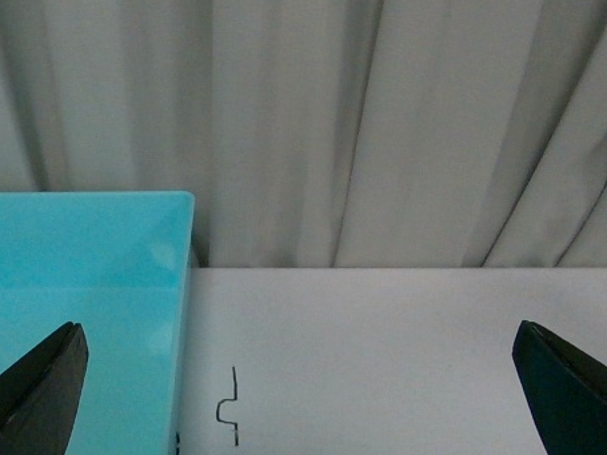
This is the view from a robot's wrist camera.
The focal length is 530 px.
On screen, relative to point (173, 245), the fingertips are lower.
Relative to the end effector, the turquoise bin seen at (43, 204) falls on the left.
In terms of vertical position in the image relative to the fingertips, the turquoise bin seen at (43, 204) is further up.
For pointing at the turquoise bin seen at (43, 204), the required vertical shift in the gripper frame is down.
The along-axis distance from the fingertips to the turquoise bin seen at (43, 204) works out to 320 millimeters.
